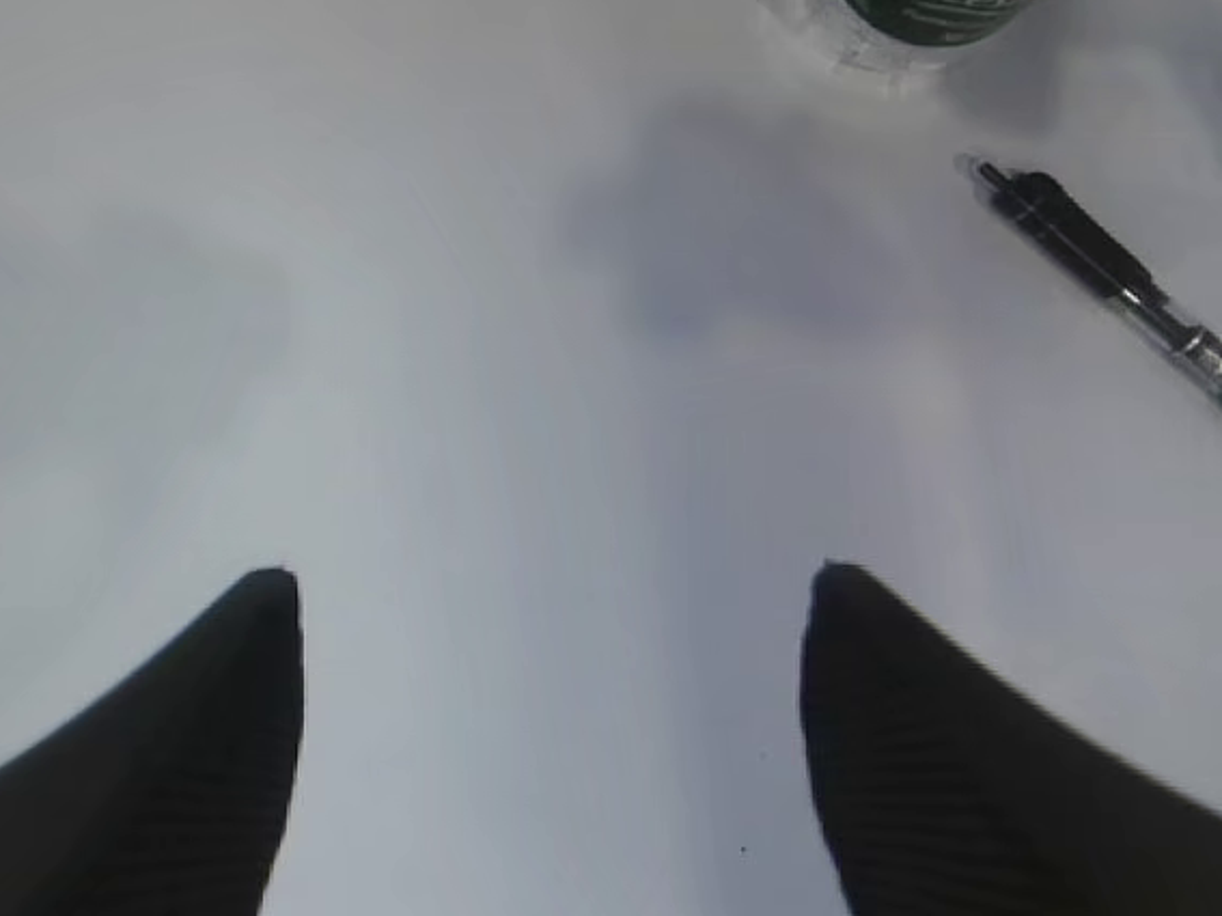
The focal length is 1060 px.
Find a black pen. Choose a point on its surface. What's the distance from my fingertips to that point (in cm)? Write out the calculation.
Where the fingertips would meet: pixel (552, 642), depth ≈ 12.0 cm
Black pen: pixel (1033, 203), depth ≈ 30.0 cm
Forward = object depth − fingertip depth = 30.0 − 12.0 = 18.0 cm
Right of the fingertips ≈ 13.8 cm
Down from the fingertips ≈ -7.7 cm
Distance = √(forward² + right² + down²) = √(18.0² + 13.8² + (-7.7)²) = 24.0 cm
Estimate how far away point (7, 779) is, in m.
0.078
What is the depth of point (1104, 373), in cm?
30.3
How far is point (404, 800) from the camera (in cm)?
28.7
